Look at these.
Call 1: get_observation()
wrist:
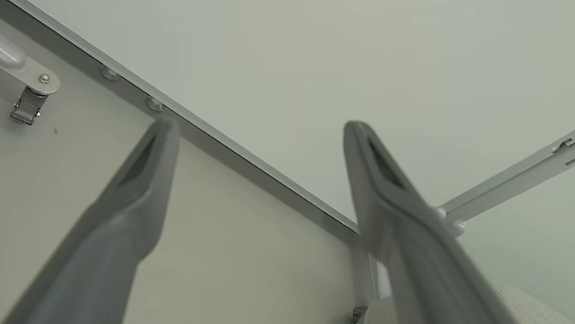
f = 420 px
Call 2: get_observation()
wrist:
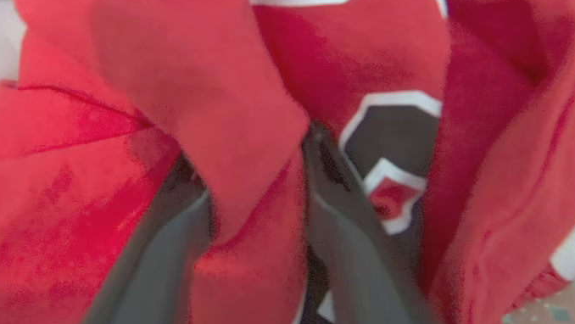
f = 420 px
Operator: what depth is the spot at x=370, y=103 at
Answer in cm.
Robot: around 9.1 cm
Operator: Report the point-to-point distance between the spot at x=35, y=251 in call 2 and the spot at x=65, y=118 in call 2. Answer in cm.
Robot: around 3.2 cm
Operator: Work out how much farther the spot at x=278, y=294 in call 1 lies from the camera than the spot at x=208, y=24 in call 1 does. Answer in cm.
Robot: around 15.9 cm
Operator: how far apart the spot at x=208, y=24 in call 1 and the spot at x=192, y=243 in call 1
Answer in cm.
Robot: around 35.4 cm
